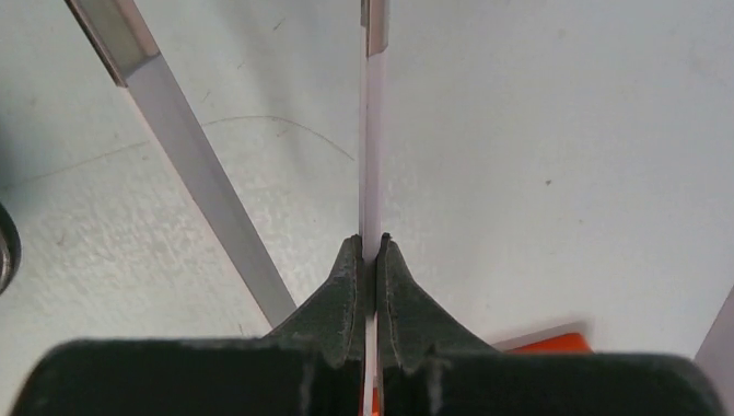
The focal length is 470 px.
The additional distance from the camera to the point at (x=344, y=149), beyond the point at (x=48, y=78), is 3.6cm.
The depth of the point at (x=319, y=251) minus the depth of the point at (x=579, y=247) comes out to -3.4cm.
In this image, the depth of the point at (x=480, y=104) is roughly 17.8cm.
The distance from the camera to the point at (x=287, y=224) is 19.7cm.
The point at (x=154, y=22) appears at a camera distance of 13.9cm.
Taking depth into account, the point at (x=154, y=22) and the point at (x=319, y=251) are 11.1cm apart.
